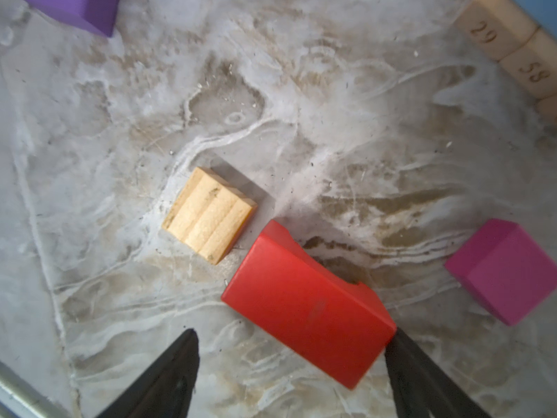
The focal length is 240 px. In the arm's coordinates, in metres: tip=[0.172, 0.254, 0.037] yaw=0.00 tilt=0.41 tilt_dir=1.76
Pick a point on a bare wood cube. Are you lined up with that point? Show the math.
Bare wood cube: at (211, 212)
Going straight down, the gripper lands at: (290, 341)
Error right in the picture ≈ -0.035 m
Error up in the picture ≈ 0.048 m
Picture right, in the arm's axes = (cos(yaw), sin(yaw)) = (cos(0.00), sin(0.00)) = (1.000, 0.000)
Picture up, in the arm's axes = (-sin(yaw), cos(yaw)) = (0.000, 1.000)
Move = error right × picture right + error up × picture up = -0.035 × (1.000, 0.000) + 0.048 × (0.000, 1.000) = (-0.035, 0.048) m
New position = tip + move = (0.172, 0.254) + (-0.035, 0.048) = (0.137, 0.302) m
Distance to move = √((-0.035)² + 0.048²) = 0.059 m
Lined up (within 0.02 m)? 0.059 ≥ 0.02, so no
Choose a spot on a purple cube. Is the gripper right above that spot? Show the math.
Purple cube: at (90, 15)
Going straight down, the gripper lands at: (290, 341)
Error right in the picture ≈ -0.084 m
Error up in the picture ≈ 0.125 m
Picture right, in the arm's axes = (cos(yaw), sin(yaw)) = (cos(0.00), sin(0.00)) = (1.000, 0.000)
Picture up, in the arm's axes = (-sin(yaw), cos(yaw)) = (0.000, 1.000)
Move = error right × picture right + error up × picture up = -0.084 × (1.000, 0.000) + 0.125 × (0.000, 1.000) = (-0.084, 0.125) m
New position = tip + move = (0.172, 0.254) + (-0.084, 0.125) = (0.088, 0.379) m
Distance to move = √((-0.084)² + 0.125²) = 0.151 m
Lined up (within 0.02 m)? 0.151 ≥ 0.02, so no
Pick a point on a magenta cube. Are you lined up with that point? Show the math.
Magenta cube: at (505, 270)
Going straight down, the gripper lands at: (290, 341)
Error right in the picture ≈ 0.087 m
Error up in the picture ≈ 0.026 m
Picture right, in the arm's axes = (cos(yaw), sin(yaw)) = (cos(0.00), sin(0.00)) = (1.000, 0.000)
Picture up, in the arm's axes = (-sin(yaw), cos(yaw)) = (0.000, 1.000)
Move = error right × picture right + error up × picture up = 0.087 × (1.000, 0.000) + 0.026 × (0.000, 1.000) = (0.087, 0.026) m
New position = tip + move = (0.172, 0.254) + (0.087, 0.026) = (0.259, 0.280) m
Distance to move = √(0.087² + 0.026²) = 0.091 m
Lined up (within 0.02 m)? 0.091 ≥ 0.02, so no
